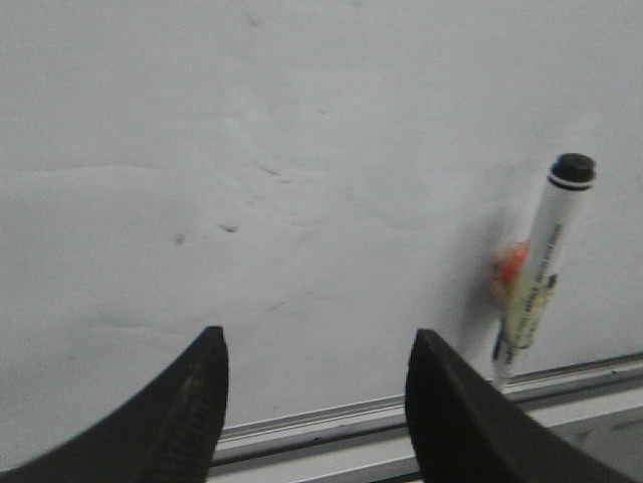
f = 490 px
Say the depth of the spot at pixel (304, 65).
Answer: Close to 6.1in.
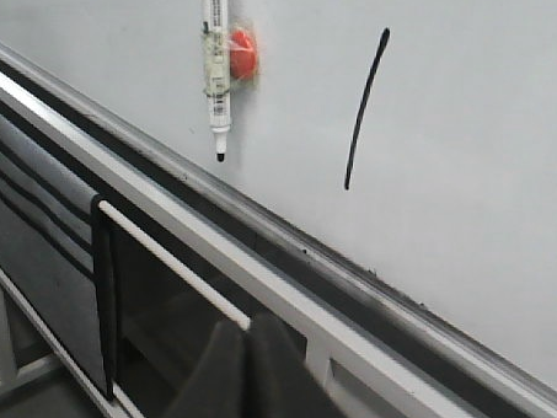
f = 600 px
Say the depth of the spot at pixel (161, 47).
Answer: Close to 17.0in.
